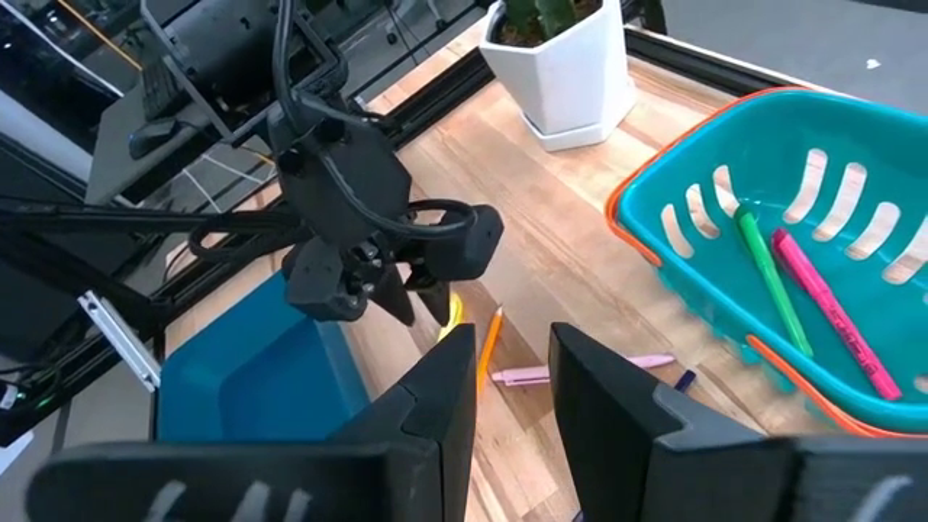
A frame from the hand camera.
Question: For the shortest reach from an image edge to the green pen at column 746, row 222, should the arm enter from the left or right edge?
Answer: Right.

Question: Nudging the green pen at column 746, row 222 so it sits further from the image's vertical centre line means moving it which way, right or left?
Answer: Right.

